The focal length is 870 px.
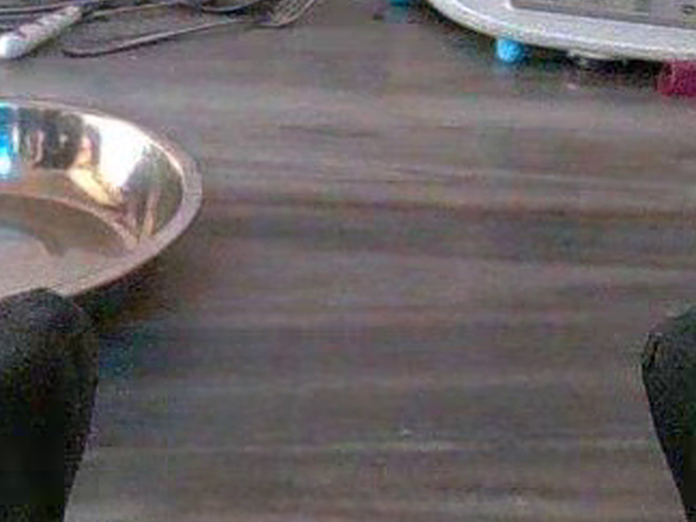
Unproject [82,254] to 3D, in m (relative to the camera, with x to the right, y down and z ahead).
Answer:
(-0.082, -0.002, 0.266)

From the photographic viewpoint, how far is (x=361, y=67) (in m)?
0.473

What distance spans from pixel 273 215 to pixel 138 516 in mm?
146

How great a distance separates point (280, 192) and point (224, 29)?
218 mm

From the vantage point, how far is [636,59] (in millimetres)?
504

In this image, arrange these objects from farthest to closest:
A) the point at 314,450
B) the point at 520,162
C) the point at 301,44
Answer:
the point at 301,44, the point at 520,162, the point at 314,450

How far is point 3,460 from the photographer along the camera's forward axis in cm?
7.3

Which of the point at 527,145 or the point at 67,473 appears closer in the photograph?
the point at 67,473

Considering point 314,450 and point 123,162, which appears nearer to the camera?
point 314,450

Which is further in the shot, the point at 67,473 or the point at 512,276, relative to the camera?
the point at 512,276

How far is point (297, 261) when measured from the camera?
28.2cm

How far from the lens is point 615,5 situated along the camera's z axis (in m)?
0.495

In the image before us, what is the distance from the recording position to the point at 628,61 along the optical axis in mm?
507

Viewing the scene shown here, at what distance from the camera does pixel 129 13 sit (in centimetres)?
51.5

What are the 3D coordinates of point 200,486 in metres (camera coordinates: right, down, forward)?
(-0.033, 0.050, 0.190)

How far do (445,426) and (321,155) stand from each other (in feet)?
0.560

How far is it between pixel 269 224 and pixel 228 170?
45mm

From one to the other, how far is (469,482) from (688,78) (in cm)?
36.0

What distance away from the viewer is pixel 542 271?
0.969 ft

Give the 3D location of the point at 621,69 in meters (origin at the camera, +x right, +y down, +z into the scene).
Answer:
(0.157, -0.111, 0.516)

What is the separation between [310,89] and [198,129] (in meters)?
0.083

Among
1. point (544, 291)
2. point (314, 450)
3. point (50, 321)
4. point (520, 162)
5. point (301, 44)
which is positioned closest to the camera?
point (50, 321)

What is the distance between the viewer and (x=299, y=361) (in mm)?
236
